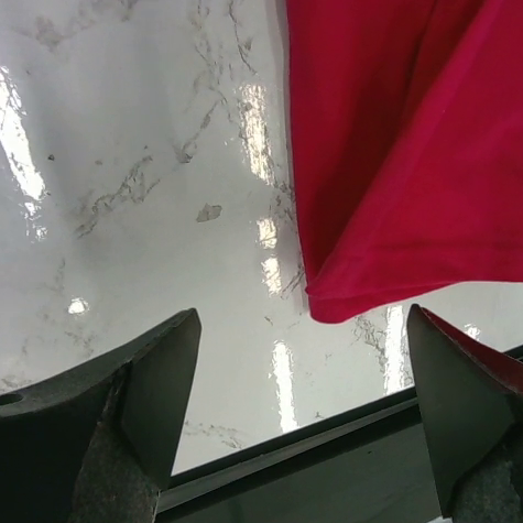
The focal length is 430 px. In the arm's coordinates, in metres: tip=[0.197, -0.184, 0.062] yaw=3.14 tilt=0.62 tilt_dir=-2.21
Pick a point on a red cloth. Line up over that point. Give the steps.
Red cloth: at (435, 110)
Where the gripper would land: (254, 265)
Error right in the picture ≈ 0.072 m
Error up in the picture ≈ 0.065 m
Picture right, in the arm's axes = (cos(yaw), sin(yaw)) = (cos(3.14), sin(3.14)) = (-1.000, 0.002)
Picture up, in the arm's axes = (-sin(yaw), cos(yaw)) = (-0.002, -1.000)
Move = error right × picture right + error up × picture up = 0.072 × (-1.000, 0.002) + 0.065 × (-0.002, -1.000) = (-0.072, -0.065) m
Target = tip + move = (0.197, -0.184) + (-0.072, -0.065) = (0.125, -0.249) m
Distance to move = √((-0.072)² + (-0.065)²) = 0.097 m
Lined up before moving (within 0.02 m)? 0.097 ≥ 0.02, so no
